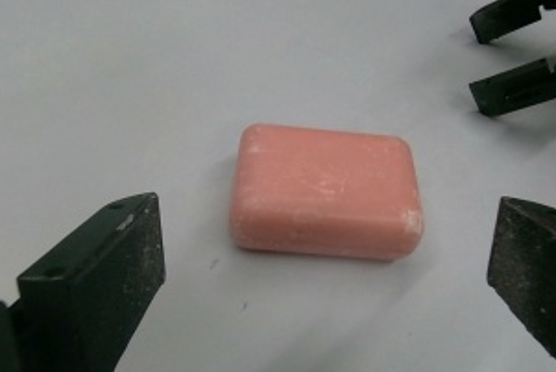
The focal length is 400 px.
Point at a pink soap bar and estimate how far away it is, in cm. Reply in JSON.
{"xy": [326, 197], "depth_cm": 15.5}
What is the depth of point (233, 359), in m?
0.143
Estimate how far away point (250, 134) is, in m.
0.171
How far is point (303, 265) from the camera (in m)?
0.168
